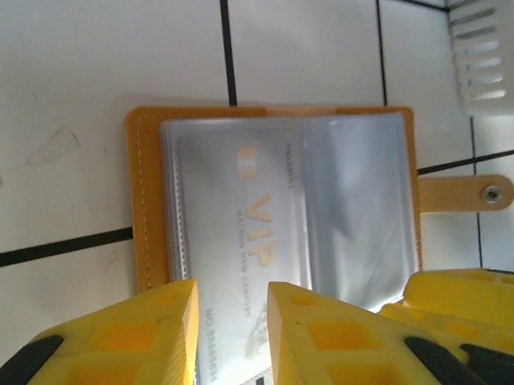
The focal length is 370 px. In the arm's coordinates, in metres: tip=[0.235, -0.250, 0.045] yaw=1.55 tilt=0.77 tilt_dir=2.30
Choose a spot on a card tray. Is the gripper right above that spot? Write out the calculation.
Card tray: at (481, 27)
Spot straight below the gripper: (180, 275)
Gap right in the picture ≈ 0.190 m
Gap up in the picture ≈ 0.121 m
Picture right, in the arm's axes = (cos(yaw), sin(yaw)) = (cos(1.55), sin(1.55)) = (0.021, 1.000)
Picture up, in the arm's axes = (-sin(yaw), cos(yaw)) = (-1.000, 0.021)
Move = gap right × picture right + gap up × picture up = 0.190 × (0.021, 1.000) + 0.121 × (-1.000, 0.021) = (-0.117, 0.193) m
Target = tip + move = (0.235, -0.250) + (-0.117, 0.193) = (0.118, -0.057) m
Distance to move = √((-0.117)² + 0.193²) = 0.226 m
Lined up (within 0.02 m)? 0.226 ≥ 0.02, so no
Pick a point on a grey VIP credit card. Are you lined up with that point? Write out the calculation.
Grey VIP credit card: at (246, 210)
Spot straight below the gripper: (180, 275)
Gap right in the picture ≈ 0.027 m
Gap up in the picture ≈ 0.020 m
Picture right, in the arm's axes = (cos(yaw), sin(yaw)) = (cos(1.55), sin(1.55)) = (0.021, 1.000)
Picture up, in the arm's axes = (-sin(yaw), cos(yaw)) = (-1.000, 0.021)
Move = gap right × picture right + gap up × picture up = 0.027 × (0.021, 1.000) + 0.020 × (-1.000, 0.021) = (-0.019, 0.027) m
Target = tip + move = (0.235, -0.250) + (-0.019, 0.027) = (0.216, -0.223) m
Distance to move = √((-0.019)² + 0.027²) = 0.033 m
Lined up (within 0.02 m)? 0.033 ≥ 0.02, so no
